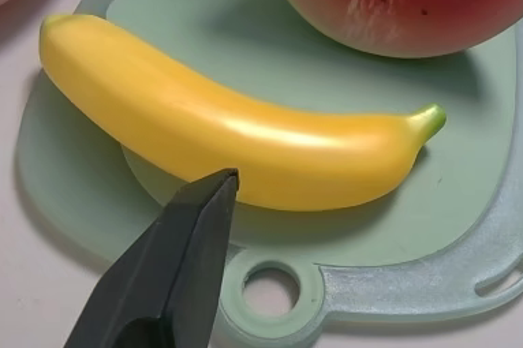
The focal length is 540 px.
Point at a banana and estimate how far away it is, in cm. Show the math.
Pixel: (234, 134)
Opposite edges: (50, 78), (409, 172)
Size in pixels = sqrt((409 - 50)**2 + (172 - 78)**2) = 371 px
True size ~ 13.1 cm
Distance from the camera = focal length * true size / size in pixels = 540 * 13.1 / 371 = 19.1 cm
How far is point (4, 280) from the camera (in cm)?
17.1
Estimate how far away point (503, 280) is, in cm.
19.4
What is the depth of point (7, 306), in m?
0.167
